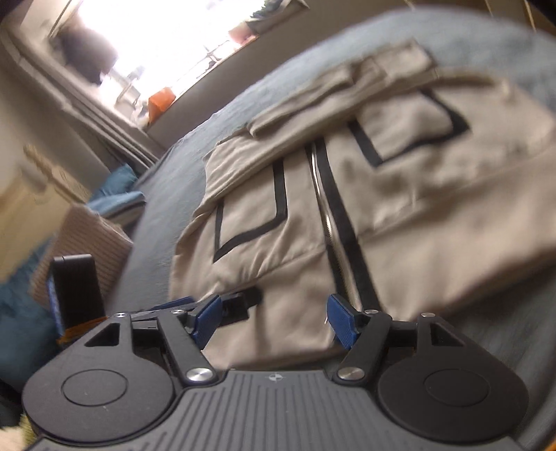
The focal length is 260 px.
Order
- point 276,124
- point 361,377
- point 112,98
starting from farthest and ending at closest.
1. point 112,98
2. point 276,124
3. point 361,377

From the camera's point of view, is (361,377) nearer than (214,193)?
Yes

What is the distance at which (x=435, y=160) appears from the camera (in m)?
0.177

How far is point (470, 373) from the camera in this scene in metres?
0.047

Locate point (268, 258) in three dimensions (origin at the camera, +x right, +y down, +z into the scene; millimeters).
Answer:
(-8, 18, 243)

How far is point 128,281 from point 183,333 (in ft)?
1.600

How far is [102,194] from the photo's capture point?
1.005 meters

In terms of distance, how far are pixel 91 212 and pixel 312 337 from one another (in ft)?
2.065

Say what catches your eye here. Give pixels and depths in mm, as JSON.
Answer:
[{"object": "zipper", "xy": [330, 222], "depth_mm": 227}]

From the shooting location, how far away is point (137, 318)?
0.274 feet

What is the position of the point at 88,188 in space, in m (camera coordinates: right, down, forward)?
(-1.263, -0.333, 1.367)

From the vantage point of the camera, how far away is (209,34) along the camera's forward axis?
160.6 centimetres

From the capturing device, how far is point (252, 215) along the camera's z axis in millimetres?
303

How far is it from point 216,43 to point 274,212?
2.187m

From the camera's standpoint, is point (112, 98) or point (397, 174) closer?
point (397, 174)

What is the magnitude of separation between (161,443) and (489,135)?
10.40 inches

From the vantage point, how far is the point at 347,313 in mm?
100

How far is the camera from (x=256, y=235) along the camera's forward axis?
276mm
